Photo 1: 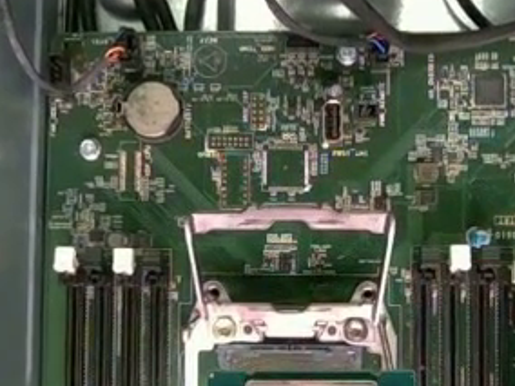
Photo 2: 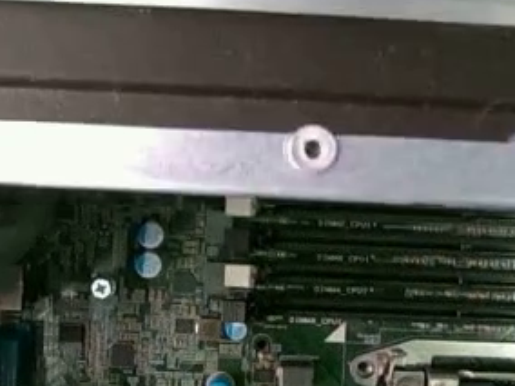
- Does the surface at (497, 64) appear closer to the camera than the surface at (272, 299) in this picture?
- Yes.
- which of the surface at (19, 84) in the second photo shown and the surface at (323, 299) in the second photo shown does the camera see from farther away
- It would be the surface at (323, 299) in the second photo shown.
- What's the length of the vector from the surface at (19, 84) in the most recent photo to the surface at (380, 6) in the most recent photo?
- Close to 0.192 m.
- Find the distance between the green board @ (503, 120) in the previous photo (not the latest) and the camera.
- Approximately 0.259 m.
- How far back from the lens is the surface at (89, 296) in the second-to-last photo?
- 0.262 m from the camera.
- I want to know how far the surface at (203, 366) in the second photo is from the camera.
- I'd estimate 0.222 m.
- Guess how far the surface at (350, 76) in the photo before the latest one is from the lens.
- The depth is 0.262 m.
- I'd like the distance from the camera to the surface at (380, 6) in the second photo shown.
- Estimated at 0.244 m.
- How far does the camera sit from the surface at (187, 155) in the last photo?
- About 0.073 m from the camera.
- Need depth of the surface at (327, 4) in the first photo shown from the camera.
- It's roughly 0.276 m from the lens.
